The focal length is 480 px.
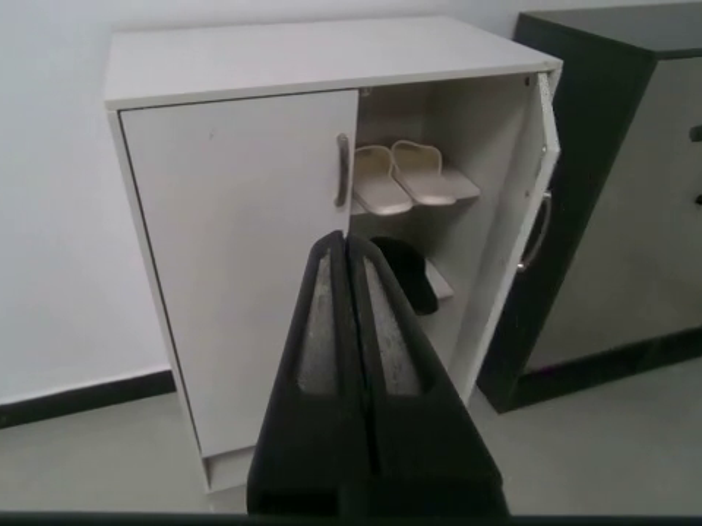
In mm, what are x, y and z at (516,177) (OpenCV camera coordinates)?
(203, -105, 614)

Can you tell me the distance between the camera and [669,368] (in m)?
1.210

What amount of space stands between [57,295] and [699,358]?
4.800ft

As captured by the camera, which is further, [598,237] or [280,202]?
[598,237]

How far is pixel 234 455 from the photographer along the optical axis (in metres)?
0.862

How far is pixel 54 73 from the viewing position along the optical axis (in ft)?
1.883

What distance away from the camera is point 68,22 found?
549 millimetres

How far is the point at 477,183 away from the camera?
700 millimetres

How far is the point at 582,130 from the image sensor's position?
696 millimetres

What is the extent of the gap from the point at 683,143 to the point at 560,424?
0.612 m

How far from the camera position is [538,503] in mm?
920

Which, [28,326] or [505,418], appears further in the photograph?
[505,418]

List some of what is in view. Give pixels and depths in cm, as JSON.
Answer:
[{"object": "cabinet", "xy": [249, 174], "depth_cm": 46.7}]

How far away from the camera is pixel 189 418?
2.134 ft

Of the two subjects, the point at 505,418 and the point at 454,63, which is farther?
the point at 505,418

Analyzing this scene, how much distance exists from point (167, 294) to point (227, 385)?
0.192 meters

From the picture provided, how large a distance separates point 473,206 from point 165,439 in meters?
0.708

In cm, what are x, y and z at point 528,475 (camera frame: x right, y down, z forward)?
(34.1, 41.3, 95.3)
